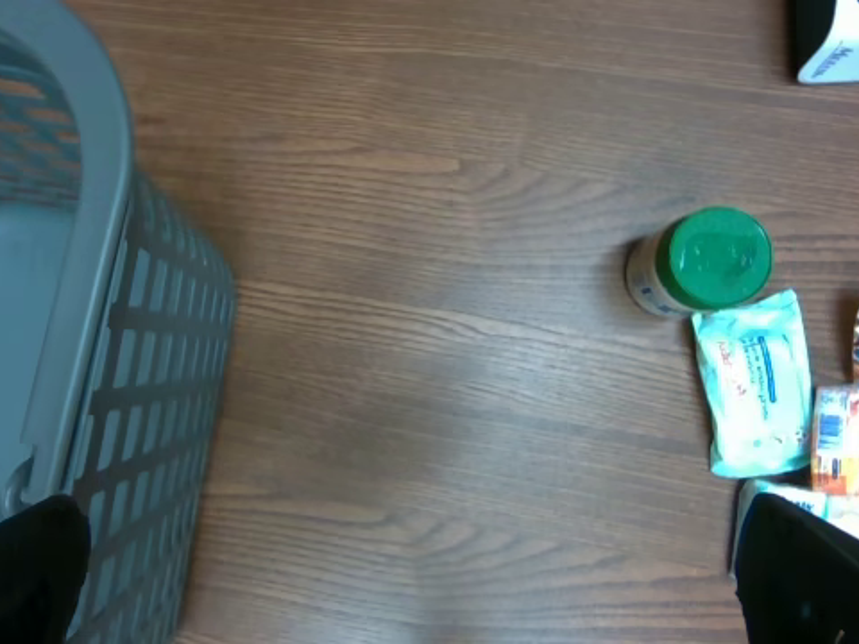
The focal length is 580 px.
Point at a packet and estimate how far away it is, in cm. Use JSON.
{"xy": [750, 337], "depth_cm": 42.1}
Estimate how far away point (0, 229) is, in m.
0.469
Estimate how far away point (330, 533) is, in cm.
45.4
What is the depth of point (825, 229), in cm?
45.0
